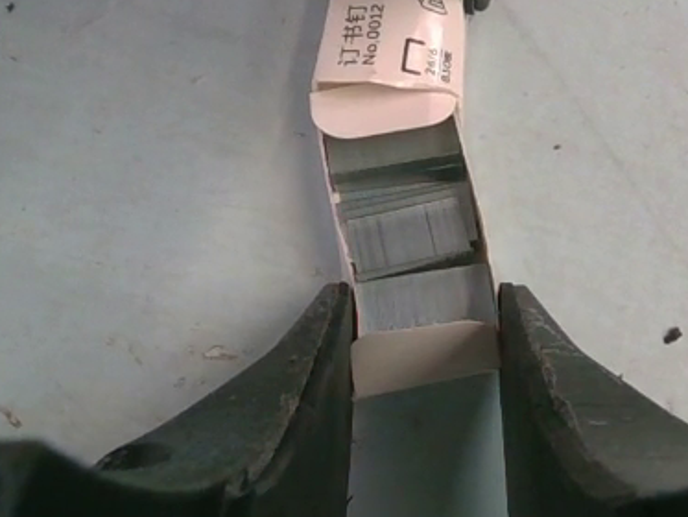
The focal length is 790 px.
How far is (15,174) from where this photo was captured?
171 millimetres

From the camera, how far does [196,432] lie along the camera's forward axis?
8.4 cm

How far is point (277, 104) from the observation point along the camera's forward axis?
0.561 ft

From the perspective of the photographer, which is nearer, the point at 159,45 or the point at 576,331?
the point at 576,331

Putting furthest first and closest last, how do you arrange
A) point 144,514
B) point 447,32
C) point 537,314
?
point 447,32
point 537,314
point 144,514

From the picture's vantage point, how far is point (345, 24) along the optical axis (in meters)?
0.15

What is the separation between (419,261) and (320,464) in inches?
2.55

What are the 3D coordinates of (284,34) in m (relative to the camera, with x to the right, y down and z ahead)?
(-0.013, -0.050, 0.176)

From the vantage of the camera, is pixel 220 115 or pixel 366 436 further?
pixel 220 115

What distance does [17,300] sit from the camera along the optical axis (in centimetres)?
16.4

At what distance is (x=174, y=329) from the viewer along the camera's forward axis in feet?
0.52

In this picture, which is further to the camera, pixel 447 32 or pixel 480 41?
pixel 480 41

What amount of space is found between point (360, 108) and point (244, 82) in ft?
0.12

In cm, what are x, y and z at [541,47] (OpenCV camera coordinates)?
(4.4, -4.7, 16.9)

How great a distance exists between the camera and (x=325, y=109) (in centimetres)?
14.9

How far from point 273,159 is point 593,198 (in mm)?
67

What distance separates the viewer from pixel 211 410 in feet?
0.30

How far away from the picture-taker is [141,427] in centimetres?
15.4

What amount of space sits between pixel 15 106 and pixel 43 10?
0.02m

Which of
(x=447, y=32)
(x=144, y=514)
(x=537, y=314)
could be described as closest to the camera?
(x=144, y=514)

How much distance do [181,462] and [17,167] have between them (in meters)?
0.12

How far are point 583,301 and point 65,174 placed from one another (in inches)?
4.29

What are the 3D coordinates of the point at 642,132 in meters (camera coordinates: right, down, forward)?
(0.064, -0.027, 0.162)
